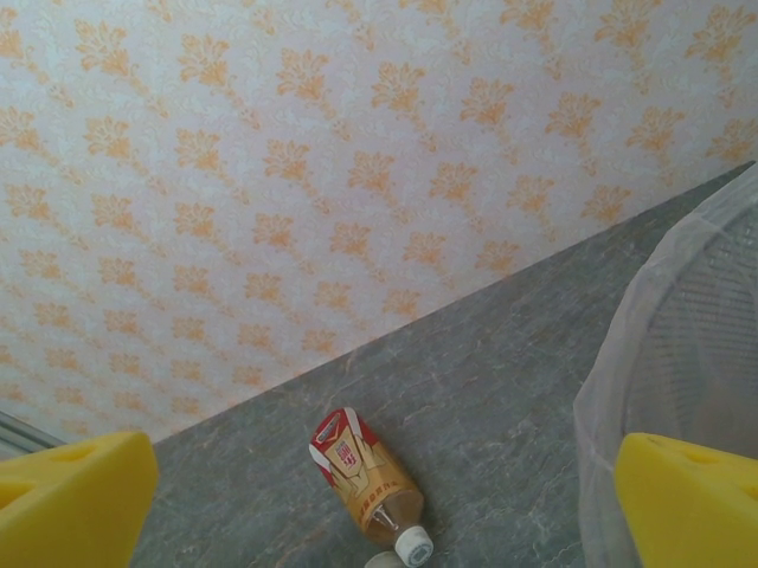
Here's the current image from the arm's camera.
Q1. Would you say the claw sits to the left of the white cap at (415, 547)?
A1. yes

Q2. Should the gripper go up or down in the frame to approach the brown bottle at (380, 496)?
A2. down

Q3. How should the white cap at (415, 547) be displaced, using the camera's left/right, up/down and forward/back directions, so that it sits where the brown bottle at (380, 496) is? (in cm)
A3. left by 3.0 centimetres, up by 3.1 centimetres, forward by 2.9 centimetres

